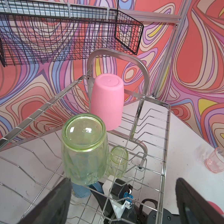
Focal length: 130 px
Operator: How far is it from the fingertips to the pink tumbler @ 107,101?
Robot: Measured from the fingertips, the pink tumbler @ 107,101 is 18.0 centimeters away.
